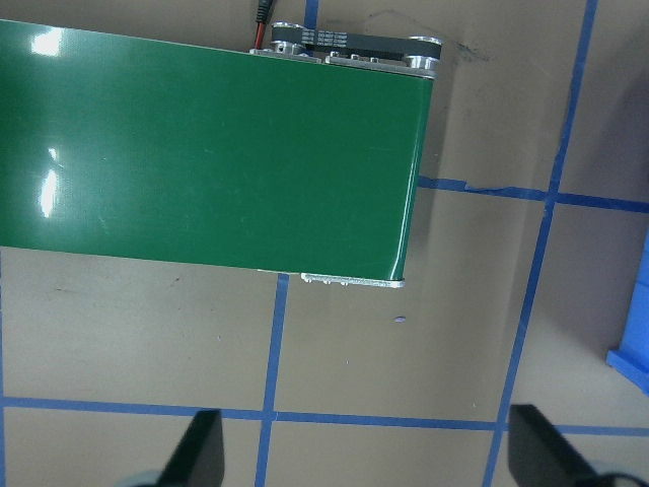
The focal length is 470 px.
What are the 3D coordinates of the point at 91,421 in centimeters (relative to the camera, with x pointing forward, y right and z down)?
(43.5, -22.2, 16.9)

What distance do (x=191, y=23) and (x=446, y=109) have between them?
0.730 ft

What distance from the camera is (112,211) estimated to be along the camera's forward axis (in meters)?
0.329

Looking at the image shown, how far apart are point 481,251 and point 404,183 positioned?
135mm

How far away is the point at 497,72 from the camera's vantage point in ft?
1.331

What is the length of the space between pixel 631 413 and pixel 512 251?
0.775ft

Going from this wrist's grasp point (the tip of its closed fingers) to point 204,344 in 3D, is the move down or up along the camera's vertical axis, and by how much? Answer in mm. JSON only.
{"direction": "down", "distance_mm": 35}

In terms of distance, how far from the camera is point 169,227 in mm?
335

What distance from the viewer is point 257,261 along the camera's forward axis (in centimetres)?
34.5

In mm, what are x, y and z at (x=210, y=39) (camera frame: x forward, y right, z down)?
(376, -96, -162)

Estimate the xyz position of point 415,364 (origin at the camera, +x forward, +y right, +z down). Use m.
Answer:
(0.458, 0.083, 0.121)

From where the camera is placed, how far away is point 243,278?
0.421 metres

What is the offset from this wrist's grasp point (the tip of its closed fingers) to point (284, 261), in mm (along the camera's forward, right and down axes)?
(188, -45, -45)

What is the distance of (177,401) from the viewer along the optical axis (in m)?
0.440

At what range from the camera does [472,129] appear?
414 mm

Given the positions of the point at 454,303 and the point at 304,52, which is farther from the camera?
the point at 454,303

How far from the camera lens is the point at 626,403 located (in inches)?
19.45

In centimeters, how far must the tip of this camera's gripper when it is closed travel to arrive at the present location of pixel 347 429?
33.1

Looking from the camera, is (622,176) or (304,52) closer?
(304,52)

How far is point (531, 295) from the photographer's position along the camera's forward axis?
45.5cm

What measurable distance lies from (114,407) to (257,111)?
1.006 feet

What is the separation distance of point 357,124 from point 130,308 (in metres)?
0.257

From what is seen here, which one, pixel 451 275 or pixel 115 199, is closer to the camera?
pixel 115 199

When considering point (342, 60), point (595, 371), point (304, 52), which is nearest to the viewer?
point (342, 60)

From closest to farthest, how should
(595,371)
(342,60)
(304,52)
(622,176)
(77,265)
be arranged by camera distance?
(342,60), (304,52), (77,265), (622,176), (595,371)

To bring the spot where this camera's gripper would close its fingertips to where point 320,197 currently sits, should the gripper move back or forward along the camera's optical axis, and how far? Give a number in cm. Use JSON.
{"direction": "forward", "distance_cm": 18.4}

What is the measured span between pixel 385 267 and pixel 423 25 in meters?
0.205
